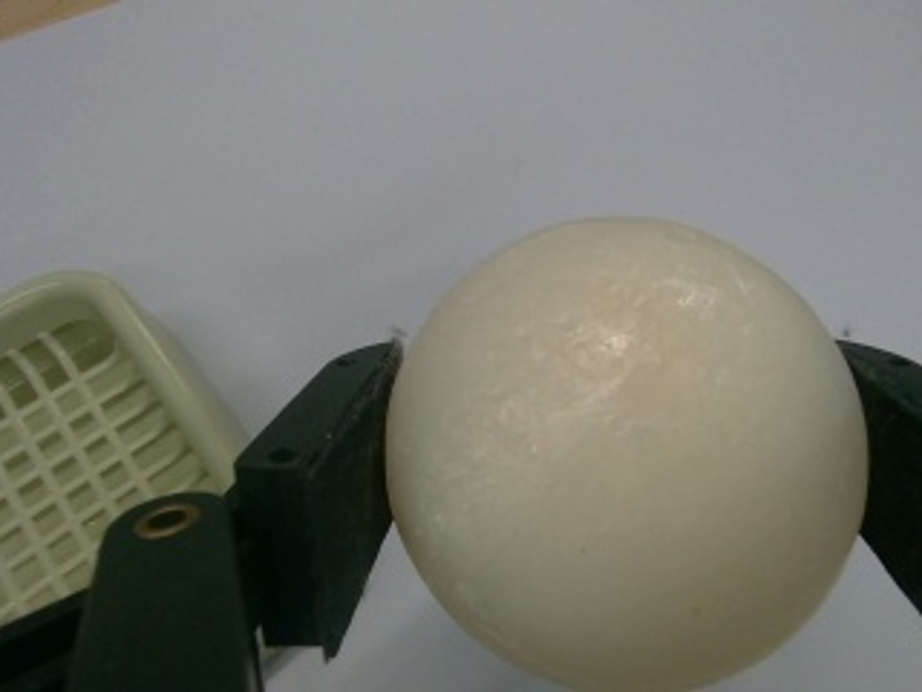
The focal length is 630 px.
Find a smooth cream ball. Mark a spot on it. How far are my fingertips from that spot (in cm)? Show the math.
Where the fingertips would meet: at (601, 387), depth ≈ 11.4 cm
Smooth cream ball: at (626, 425), depth ≈ 7.2 cm
Ahead = object depth - fingertip depth = 7.2 - 11.4 = -4.2 cm
Right of the fingertips ≈ -0.1 cm
Down from the fingertips ≈ 0.2 cm
Distance = √(ahead² + right² + down²) = √((-4.2)² + (-0.1)² + 0.2²) = 4.2 cm
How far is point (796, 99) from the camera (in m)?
0.278
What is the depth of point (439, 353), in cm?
8.2
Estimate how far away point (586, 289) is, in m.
0.078
